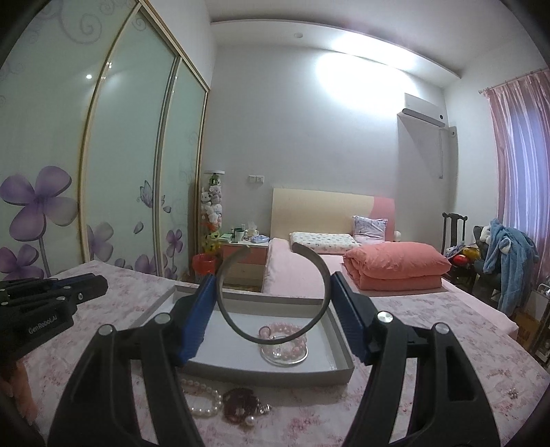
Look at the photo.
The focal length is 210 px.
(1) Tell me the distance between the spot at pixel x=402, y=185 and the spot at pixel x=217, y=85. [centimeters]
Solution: Somewhere around 264.3 cm.
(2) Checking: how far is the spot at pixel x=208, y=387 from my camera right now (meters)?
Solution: The depth is 0.197 m.
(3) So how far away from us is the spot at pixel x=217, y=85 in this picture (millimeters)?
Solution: It's 2165 mm away.
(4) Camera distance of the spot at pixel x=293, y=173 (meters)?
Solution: I'd say 2.292 m.
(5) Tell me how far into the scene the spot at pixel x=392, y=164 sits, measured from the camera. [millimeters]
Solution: Looks like 2249 mm.
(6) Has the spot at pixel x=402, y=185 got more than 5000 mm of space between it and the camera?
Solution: No.
